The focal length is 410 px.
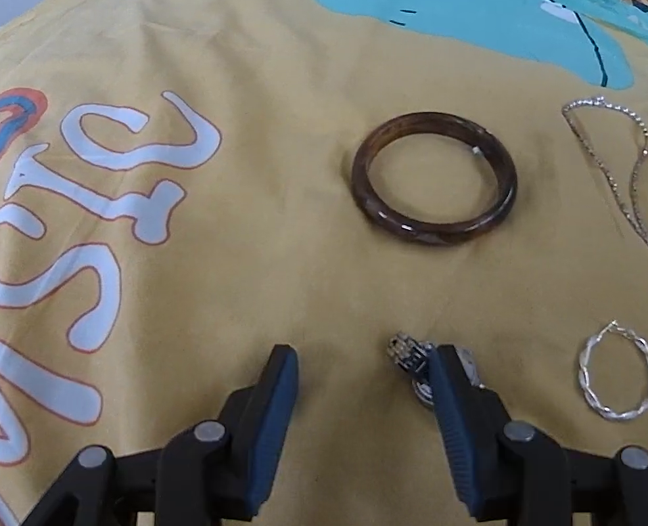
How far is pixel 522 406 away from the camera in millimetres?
118

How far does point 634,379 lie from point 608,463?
8.5 cm

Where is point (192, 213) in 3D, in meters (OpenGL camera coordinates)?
(-0.054, 0.020, -0.157)

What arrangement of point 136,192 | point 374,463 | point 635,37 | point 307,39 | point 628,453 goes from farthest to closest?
point 635,37 → point 307,39 → point 136,192 → point 374,463 → point 628,453

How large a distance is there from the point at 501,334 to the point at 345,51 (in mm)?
196

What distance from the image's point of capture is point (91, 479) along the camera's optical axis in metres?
0.063

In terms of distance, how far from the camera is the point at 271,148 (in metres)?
0.183

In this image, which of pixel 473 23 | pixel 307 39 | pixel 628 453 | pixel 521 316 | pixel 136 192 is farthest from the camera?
pixel 473 23

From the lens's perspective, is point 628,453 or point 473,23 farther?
point 473,23

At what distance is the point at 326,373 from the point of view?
0.123 meters

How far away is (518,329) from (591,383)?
36 mm

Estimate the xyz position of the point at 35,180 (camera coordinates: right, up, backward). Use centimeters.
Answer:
(-15.0, 4.0, -16.7)

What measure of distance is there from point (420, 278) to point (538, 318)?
0.048m

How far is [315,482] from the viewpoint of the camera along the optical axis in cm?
10.3

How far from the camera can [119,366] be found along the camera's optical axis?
0.389 feet

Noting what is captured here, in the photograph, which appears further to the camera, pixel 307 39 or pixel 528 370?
pixel 307 39

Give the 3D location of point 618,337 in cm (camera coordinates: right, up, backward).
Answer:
(11.6, -3.1, -12.8)

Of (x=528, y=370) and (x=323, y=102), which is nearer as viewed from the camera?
(x=528, y=370)

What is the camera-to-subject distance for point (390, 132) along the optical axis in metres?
0.186

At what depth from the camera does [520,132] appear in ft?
0.621

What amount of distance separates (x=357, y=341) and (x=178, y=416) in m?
0.063

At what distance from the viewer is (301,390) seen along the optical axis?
119 millimetres

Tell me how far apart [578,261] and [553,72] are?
16.8cm
